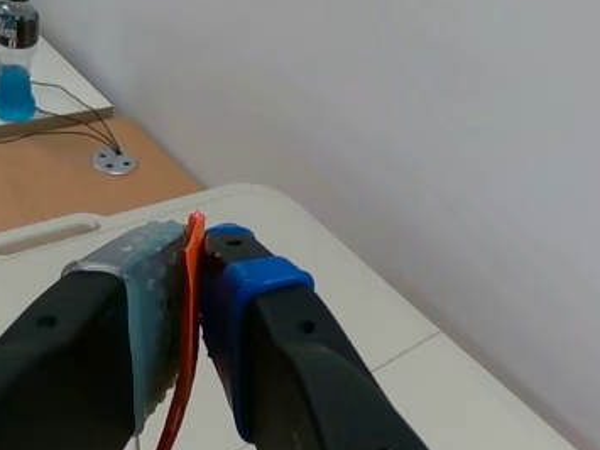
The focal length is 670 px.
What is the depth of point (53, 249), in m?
0.599
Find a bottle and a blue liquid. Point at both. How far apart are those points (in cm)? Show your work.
Bottle: pixel (16, 22), depth ≈ 99.1 cm
Blue liquid: pixel (16, 104), depth ≈ 109.0 cm
Offset across the image ≈ 10.9 cm
Depth offset = 109.0 − 99.1 = 9.9 cm
Straight-line distance = √(offset across the image² + depth offset²) = √(10.9² + 9.9²) = 14.7 cm
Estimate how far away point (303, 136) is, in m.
0.887
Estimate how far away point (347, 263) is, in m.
0.693
